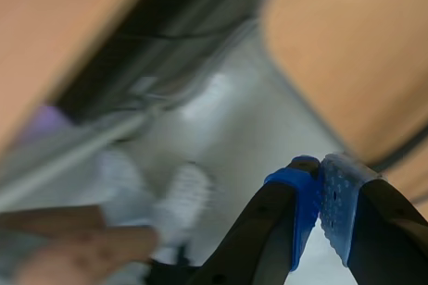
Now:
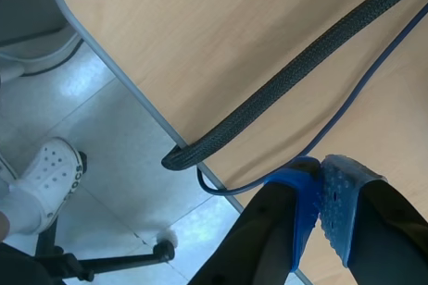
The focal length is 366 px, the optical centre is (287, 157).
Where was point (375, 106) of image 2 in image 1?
out of view
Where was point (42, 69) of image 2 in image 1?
[179, 104]
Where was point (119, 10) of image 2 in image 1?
[309, 53]
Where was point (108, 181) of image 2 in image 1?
[231, 200]
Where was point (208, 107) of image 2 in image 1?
[380, 129]
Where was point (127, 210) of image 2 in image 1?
hidden
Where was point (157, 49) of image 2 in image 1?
[338, 82]
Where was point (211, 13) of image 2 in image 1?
[387, 47]
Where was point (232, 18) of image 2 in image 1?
[405, 50]
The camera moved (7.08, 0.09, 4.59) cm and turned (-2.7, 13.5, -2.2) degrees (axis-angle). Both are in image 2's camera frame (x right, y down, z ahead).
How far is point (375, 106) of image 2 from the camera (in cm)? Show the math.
Same point in image 1: out of view, so can't triangulate
Depth by eye ≈ 31.0 cm
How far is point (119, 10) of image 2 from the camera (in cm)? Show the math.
Same point in image 1: (309, 53)
Lens distortion: small
With the camera's turn undone = (309, 53) rotated by (2.7, -13.5, 2.2) degrees = (226, 32)
Disparity in x = 226 − 119 = 107 px
Pixels from centre = 226 − 287 = -61 px
Depth = (focal length × move right − pixels from centre × move ahead) ÷ disparity = (366 × 7.08 − (-61) × 4.59) ÷ 107 = (2591.28 − (-279.99)) ÷ 107 = 2871.27 ÷ 107 = 26.8 cm
